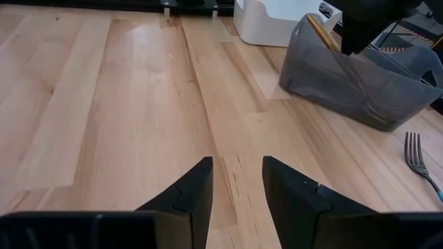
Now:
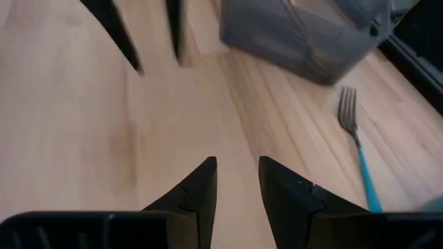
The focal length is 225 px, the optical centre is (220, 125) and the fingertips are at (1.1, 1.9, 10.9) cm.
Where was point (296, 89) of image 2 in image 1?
[359, 133]
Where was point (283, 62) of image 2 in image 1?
[343, 108]
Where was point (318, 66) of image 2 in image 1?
[376, 114]
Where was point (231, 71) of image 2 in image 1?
[296, 114]
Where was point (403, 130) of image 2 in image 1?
out of view
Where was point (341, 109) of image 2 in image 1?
[407, 152]
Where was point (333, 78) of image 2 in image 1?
[395, 125]
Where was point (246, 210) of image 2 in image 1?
out of view
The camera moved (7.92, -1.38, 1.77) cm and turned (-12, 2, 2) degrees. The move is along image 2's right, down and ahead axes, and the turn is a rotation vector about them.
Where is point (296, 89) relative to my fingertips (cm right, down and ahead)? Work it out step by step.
Match in image 1: (359, 133)
Lens distortion: small
Without the rotation = (359, 133) rotated by (12, -2, -2) degrees = (350, 81)
Disparity in x = 350 - 296 = 54 px
Pixels from centre = 350 - 220 = 130 px
Depth = (focal length * move right - pixels from centre * move ahead) / disparity = (225 * 7.92 - 130 * 1.77) / 54 = (1782 - 230.1) / 54 = 1551.9 / 54 = 28.7 cm
Right of the camera: about 9.8 cm
Down from the camera: about -4.7 cm
From the fingertips = (right, down, depth) - fingertips = (9.8, -4.7, 28.7) - (1.1, 1.9, 10.9) = (8.7, -6.6, 17.8) cm
Would the fingertips close on that exact spot? no
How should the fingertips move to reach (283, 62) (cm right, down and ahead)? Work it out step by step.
Match in image 1: (343, 108)
Lens distortion: small
Without the rotation = (343, 108) rotated by (12, -2, -2) degrees = (336, 56)
Disparity in x = 336 - 283 = 53 px
Pixels from centre = 336 - 220 = 116 px
Depth = (focal length * move right - pixels from centre * move ahead) / disparity = (225 * 7.92 - 116 * 1.77) / 53 = (1782 - 205.32) / 53 = 1576.68 / 53 = 29.7 cm
Right of the camera = (x - centre x) * depth / focal length = (283 - 220) * 29.7 / 225 = 8.3 cm
Down from the camera = (y - centre y) * depth / focal length = (62 - 125) * 29.7 / 225 = -8.3 cm
From the fingertips = (right, down, depth) - fingertips = (8.3, -8.3, 29.7) - (1.1, 1.9, 10.9) = (7.2, -10.2, 18.8) cm
Would the fingertips close on that exact spot? no
